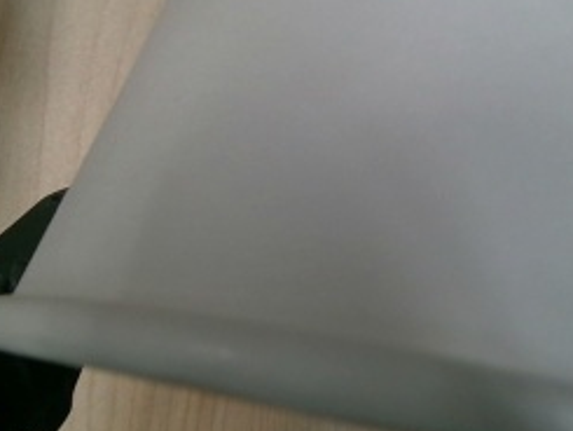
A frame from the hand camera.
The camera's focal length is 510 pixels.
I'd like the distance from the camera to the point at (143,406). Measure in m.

0.157 metres.

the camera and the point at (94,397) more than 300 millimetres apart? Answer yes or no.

No.

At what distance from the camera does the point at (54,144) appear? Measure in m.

0.156 metres.

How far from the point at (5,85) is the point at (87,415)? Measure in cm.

10.4 centimetres.

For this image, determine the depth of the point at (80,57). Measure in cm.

15.8 centimetres.

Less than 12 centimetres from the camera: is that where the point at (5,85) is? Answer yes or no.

No.

